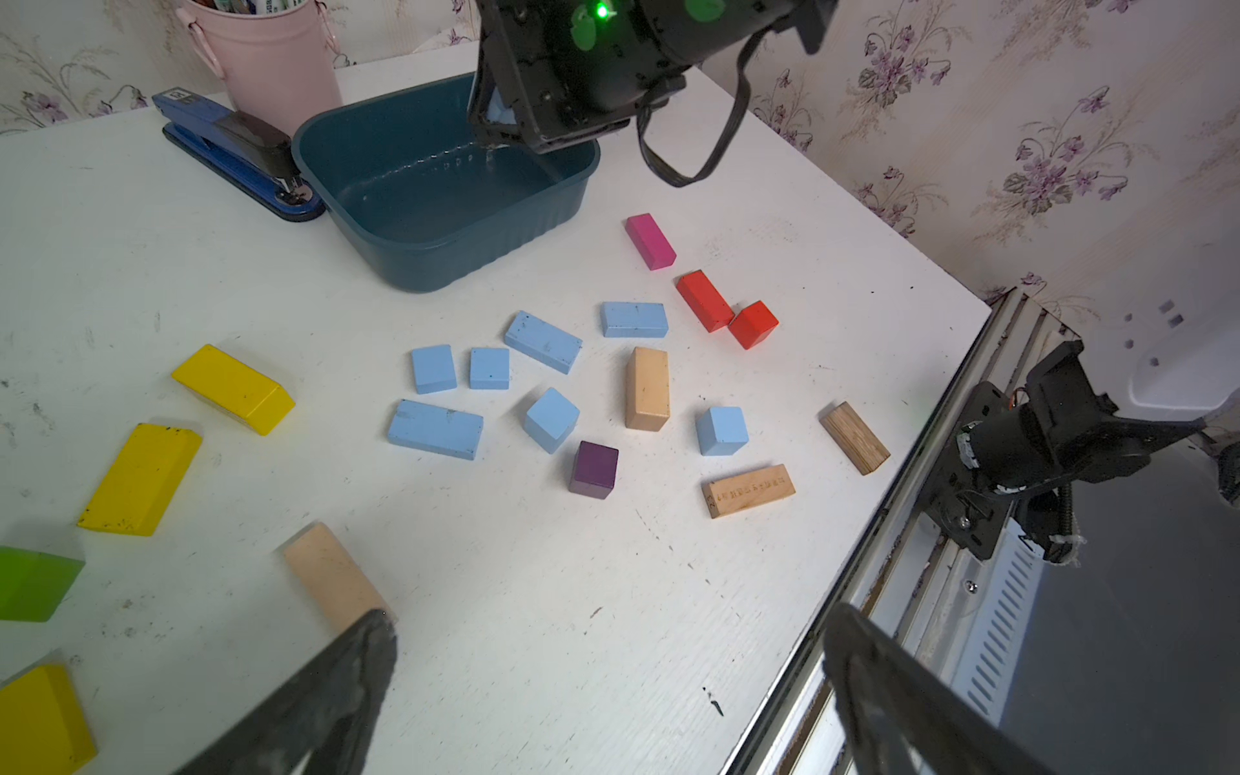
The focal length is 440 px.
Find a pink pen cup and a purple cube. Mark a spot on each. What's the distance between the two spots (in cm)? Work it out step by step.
Pink pen cup: at (268, 55), depth ≈ 34.5 cm
Purple cube: at (591, 482), depth ≈ 31.0 cm
Difference across the image ≈ 40.4 cm
Depth difference = 34.5 - 31.0 = 3.5 cm
Total distance = √(difference across the image² + depth difference²) = √(40.4² + 3.5²) = 40.6 cm
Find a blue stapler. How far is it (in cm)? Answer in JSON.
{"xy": [226, 138], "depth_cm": 35.0}
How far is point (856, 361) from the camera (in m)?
0.467
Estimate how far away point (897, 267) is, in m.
0.563
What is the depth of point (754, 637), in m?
0.314
